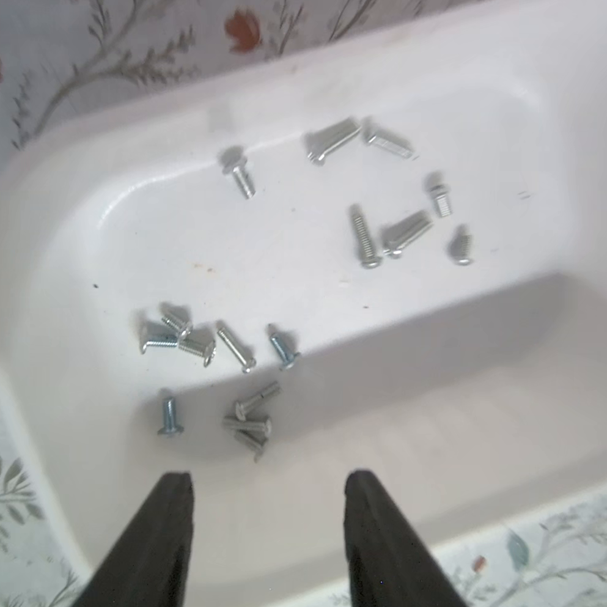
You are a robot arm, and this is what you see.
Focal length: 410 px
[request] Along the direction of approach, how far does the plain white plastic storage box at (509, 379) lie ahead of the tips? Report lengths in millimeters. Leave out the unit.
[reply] 88
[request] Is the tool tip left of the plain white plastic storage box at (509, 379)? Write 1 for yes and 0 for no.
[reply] 1
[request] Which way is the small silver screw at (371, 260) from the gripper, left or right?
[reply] right
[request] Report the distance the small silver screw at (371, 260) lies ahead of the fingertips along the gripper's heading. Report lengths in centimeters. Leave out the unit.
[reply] 10
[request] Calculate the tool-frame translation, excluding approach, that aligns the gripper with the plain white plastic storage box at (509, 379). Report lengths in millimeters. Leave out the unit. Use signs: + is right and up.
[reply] (111, -47)
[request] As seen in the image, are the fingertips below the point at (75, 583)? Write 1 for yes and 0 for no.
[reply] 0
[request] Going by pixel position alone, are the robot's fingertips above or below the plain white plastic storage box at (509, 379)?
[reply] below
